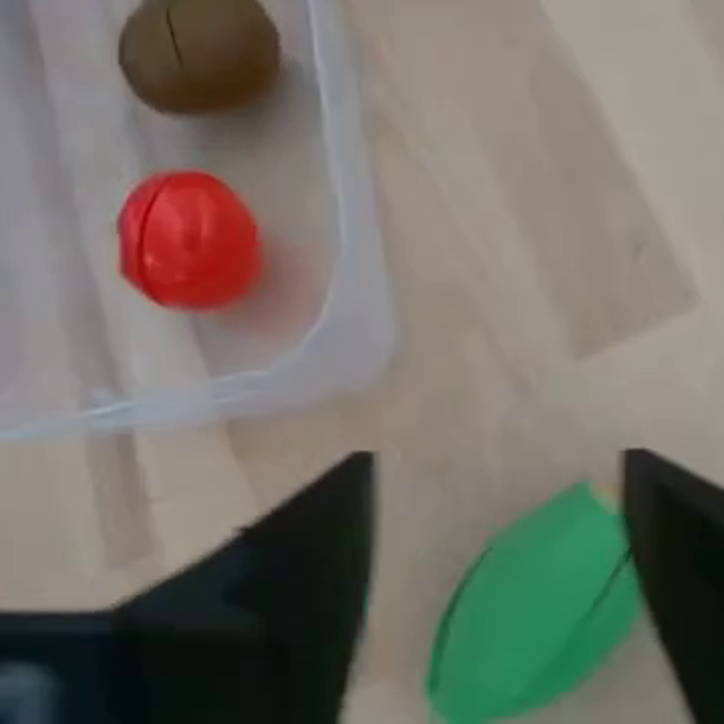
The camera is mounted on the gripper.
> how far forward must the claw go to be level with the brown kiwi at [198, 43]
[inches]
About 7.4 inches.
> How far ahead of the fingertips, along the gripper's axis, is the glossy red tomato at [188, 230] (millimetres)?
Around 136 millimetres forward.
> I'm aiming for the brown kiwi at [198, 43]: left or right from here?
I'm going with left.
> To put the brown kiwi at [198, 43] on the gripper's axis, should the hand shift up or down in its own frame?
Go up.
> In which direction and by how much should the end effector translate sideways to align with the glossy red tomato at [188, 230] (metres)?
Estimate: 0.099 metres to the left.
